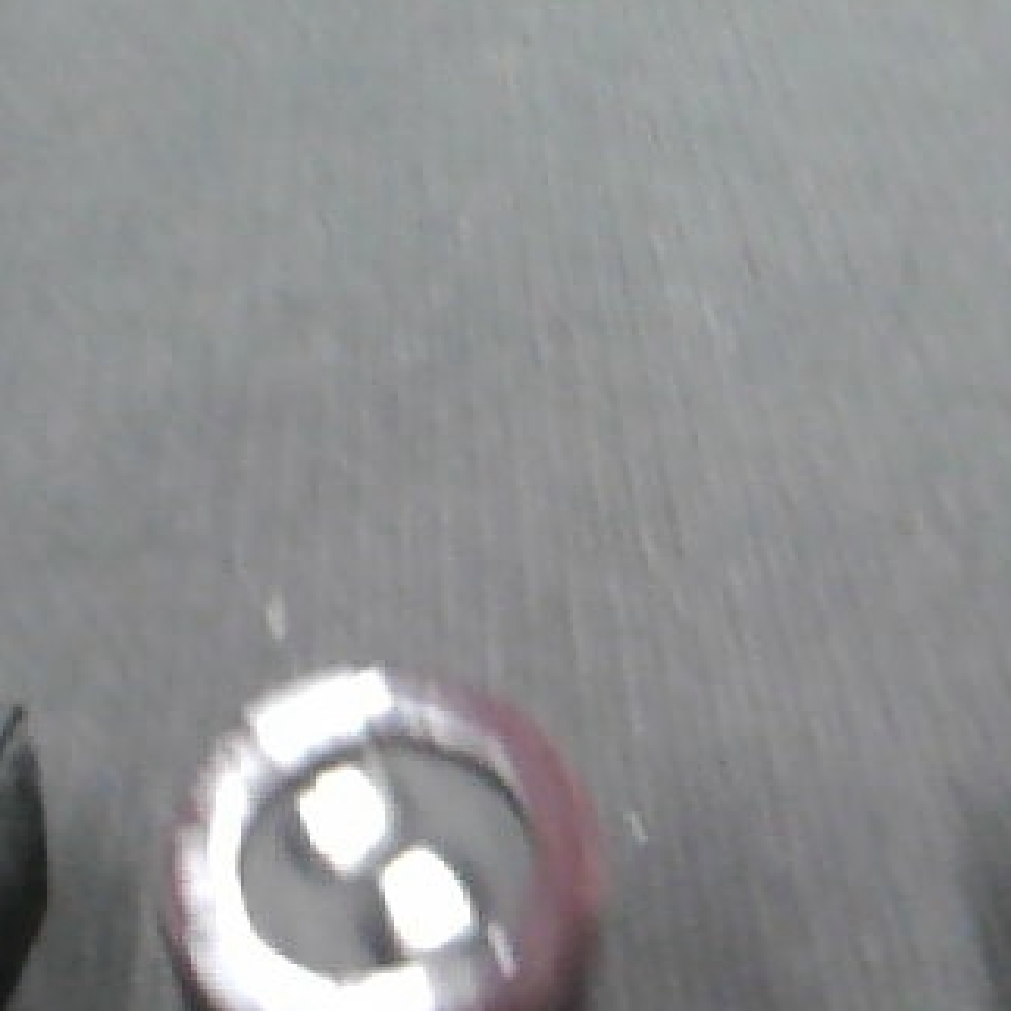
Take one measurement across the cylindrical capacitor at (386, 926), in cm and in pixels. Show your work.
Physical size ≈ 2.6 cm
Edge pixels: (167, 926), (596, 926)
Apparent size = 596 - 167 = 429 px
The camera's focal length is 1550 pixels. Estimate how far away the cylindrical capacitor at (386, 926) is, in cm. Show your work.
Depth = focal length × physical size / apparent size = 1550 × 2.6 / 429 = 9.4 cm
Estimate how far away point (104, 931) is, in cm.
12.9
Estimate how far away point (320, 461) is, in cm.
18.5
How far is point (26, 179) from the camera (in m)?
0.23
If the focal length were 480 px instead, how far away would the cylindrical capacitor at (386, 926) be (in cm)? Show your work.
Depth = focal length × physical size / apparent size = 480 × 2.6 / 429 = 2.9 cm
